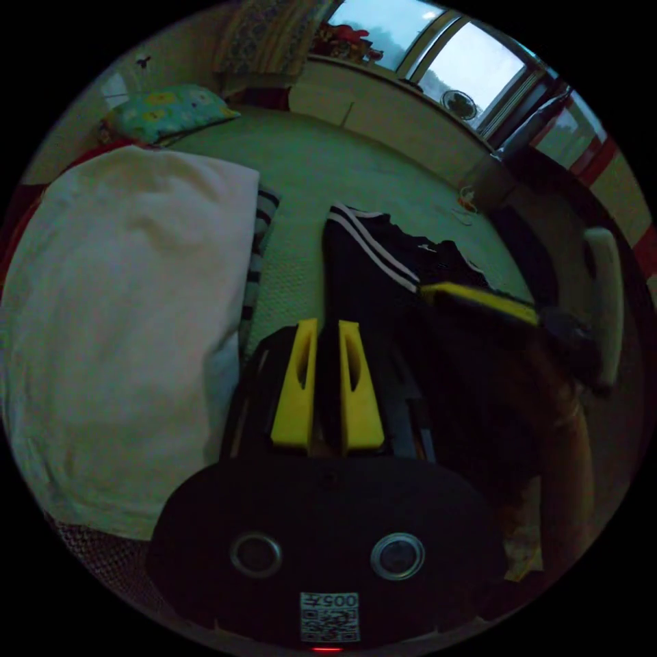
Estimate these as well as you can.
Question: Estimate depth: the spot at (225, 206). In millimeters, please.
Answer: 153 millimetres

Question: Out of the spot at (450, 202) and the spot at (189, 285), which is closer in?
Answer: the spot at (189, 285)

Question: Say the depth of the spot at (433, 182). In millimeters, please.
Answer: 861 millimetres

Question: Say which is nearer to the lens: the spot at (380, 187) or the spot at (171, 259).
Answer: the spot at (171, 259)

Question: How far away does the spot at (216, 365) sit from the point where this was shot, in millimeters?
Answer: 138 millimetres

Question: How far are the spot at (189, 285) and the spot at (216, 365) from each other, in millimeters?
Answer: 71 millimetres

Question: What is the Euclidean distance between the spot at (225, 206) and the spot at (450, 202), in millimeters?
Answer: 1150 millimetres

